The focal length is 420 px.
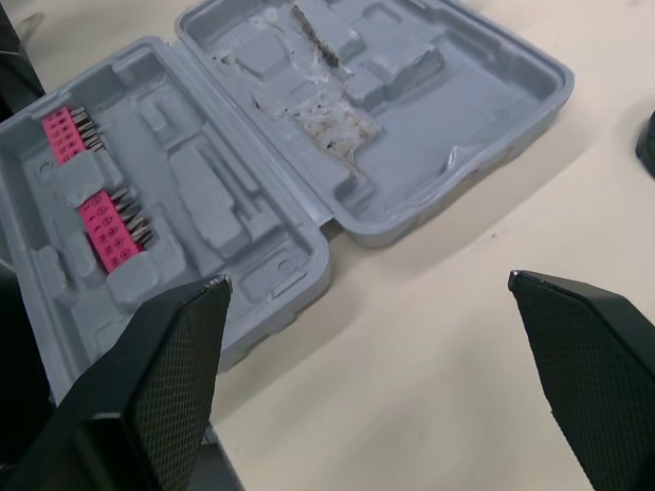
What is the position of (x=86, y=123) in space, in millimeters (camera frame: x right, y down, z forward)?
(-139, -71, 239)

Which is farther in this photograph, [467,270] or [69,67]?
[69,67]

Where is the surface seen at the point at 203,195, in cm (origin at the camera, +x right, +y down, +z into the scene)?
(-5.9, -2.4, 19.7)

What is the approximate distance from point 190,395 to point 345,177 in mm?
131

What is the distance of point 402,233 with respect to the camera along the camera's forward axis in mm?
184

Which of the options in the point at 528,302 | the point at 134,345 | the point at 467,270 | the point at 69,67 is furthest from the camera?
the point at 69,67

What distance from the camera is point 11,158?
0.775 feet

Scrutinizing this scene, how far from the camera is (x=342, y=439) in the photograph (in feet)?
0.504

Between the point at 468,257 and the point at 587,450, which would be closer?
the point at 587,450

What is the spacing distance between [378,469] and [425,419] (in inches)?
0.97

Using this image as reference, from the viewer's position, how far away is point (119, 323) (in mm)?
180

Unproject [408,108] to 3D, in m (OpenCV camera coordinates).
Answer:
(0.042, -0.070, 0.212)

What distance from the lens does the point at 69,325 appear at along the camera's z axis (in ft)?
0.582

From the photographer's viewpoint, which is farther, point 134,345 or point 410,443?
point 410,443

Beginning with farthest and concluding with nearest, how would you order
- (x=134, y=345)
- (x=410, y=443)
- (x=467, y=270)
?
1. (x=467, y=270)
2. (x=410, y=443)
3. (x=134, y=345)

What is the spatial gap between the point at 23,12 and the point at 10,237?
270mm

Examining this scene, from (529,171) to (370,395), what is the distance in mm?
122

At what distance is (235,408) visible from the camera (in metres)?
0.163

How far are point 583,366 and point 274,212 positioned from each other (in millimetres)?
141

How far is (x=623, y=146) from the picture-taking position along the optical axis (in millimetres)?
187

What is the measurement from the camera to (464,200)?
18.8 cm

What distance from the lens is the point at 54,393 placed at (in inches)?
6.02

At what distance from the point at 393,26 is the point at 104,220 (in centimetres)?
19.0
